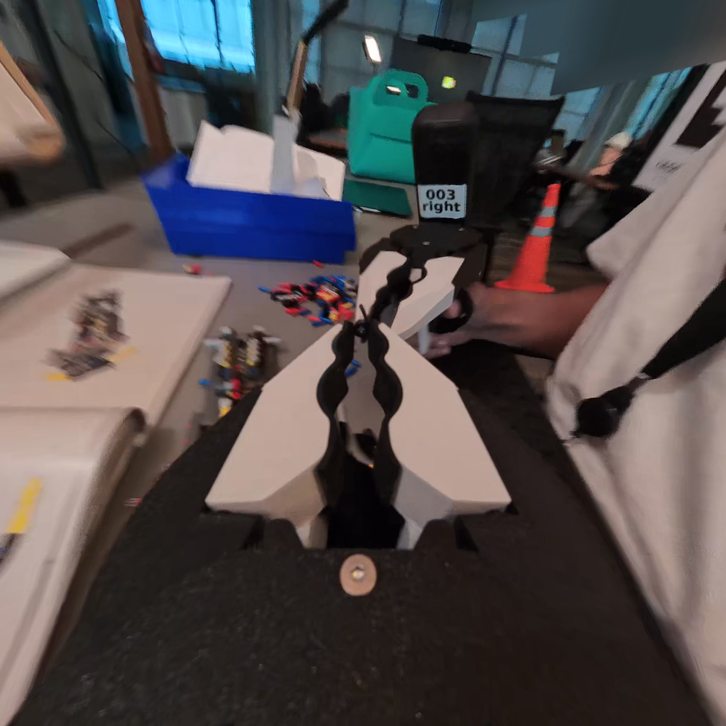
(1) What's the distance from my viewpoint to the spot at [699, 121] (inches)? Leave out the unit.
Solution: 19.8
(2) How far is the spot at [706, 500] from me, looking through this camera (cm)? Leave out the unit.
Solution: 19.7
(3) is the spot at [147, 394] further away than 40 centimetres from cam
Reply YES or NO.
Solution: NO
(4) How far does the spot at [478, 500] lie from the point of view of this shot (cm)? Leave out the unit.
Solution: 6.5
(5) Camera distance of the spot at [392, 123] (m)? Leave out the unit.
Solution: 1.095
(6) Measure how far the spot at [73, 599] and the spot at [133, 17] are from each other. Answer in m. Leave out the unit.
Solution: 4.845
